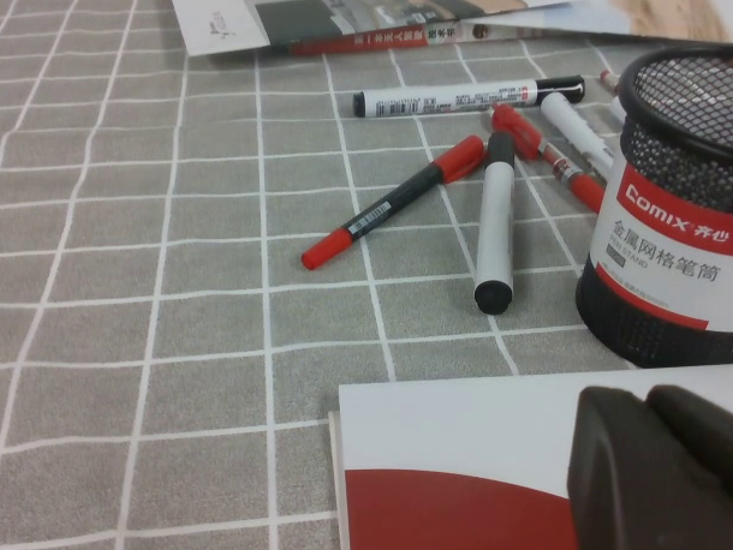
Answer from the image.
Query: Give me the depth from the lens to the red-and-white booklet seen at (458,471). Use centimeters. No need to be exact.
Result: Its depth is about 25 cm.
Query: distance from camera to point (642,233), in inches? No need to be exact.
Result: Roughly 10 in.
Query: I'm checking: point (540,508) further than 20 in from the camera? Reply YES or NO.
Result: NO
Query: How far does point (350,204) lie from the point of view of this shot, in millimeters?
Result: About 380 mm.
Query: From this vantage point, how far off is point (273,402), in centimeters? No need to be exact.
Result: Somewhere near 28 cm.
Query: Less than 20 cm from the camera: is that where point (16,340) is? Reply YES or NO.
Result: NO
